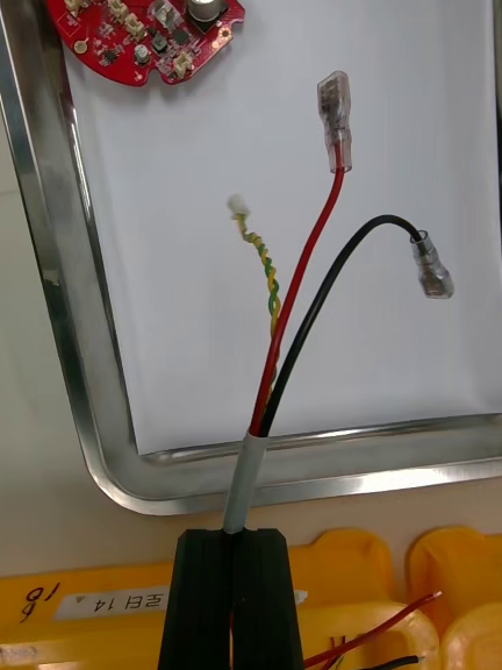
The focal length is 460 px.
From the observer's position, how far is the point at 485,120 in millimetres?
227

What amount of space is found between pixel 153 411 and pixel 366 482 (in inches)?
4.80

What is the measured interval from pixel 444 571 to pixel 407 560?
0.03m

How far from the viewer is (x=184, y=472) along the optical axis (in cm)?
25.9

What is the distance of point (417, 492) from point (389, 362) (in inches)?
3.30

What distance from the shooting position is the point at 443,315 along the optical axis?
0.25 m

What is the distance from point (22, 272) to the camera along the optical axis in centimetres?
25.0

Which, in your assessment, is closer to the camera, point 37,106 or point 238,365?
point 37,106

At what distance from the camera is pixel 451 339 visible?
0.25 m

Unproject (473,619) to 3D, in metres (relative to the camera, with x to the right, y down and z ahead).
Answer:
(0.103, 0.131, 0.218)

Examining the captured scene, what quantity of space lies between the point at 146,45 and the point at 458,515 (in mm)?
308

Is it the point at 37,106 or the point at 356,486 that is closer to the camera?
the point at 37,106

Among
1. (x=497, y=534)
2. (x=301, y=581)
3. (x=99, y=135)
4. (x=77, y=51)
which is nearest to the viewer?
(x=77, y=51)

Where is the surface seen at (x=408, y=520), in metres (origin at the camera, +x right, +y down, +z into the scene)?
(0.094, 0.111, 0.281)

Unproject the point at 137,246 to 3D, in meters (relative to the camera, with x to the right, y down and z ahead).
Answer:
(-0.061, -0.048, 0.242)

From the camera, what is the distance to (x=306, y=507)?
27.9 centimetres

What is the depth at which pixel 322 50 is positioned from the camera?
22.0 centimetres

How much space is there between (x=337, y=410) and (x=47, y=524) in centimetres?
19.5

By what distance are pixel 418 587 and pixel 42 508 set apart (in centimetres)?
23.5

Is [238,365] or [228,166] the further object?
[238,365]

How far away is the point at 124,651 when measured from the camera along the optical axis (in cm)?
22.4

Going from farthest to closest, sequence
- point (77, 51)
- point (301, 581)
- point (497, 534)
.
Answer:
1. point (497, 534)
2. point (301, 581)
3. point (77, 51)

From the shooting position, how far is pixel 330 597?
0.23 meters
